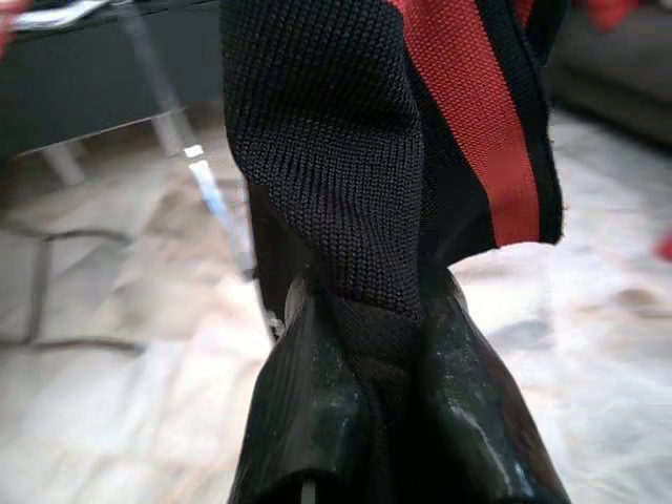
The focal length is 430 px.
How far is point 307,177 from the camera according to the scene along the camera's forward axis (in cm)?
6.6

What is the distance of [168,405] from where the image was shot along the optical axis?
925mm

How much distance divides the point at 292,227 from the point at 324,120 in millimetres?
18

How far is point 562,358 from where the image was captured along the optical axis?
0.917 metres

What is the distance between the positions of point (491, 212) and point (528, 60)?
0.033 metres

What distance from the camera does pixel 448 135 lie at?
0.285 feet

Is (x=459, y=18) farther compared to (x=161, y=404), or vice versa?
(x=161, y=404)

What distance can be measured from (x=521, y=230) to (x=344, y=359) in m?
0.068

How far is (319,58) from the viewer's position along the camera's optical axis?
0.205 feet

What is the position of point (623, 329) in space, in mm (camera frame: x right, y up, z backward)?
(636, -174, -949)

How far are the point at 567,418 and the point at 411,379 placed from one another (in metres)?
0.957

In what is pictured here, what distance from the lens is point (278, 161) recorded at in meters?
0.066

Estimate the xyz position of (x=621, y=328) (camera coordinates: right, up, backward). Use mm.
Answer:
(633, -172, -951)

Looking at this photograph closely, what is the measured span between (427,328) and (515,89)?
52 mm

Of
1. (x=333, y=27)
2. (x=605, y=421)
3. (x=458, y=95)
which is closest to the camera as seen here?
(x=333, y=27)

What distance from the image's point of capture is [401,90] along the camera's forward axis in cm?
6.8

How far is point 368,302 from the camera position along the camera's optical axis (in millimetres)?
61

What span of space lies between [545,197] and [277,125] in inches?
2.61

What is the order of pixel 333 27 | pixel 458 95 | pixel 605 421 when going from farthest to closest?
pixel 605 421, pixel 458 95, pixel 333 27

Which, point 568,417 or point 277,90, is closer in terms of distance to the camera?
point 277,90

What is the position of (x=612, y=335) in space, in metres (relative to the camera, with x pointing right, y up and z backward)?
(0.608, -0.187, -0.942)

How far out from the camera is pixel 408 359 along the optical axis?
6.0cm
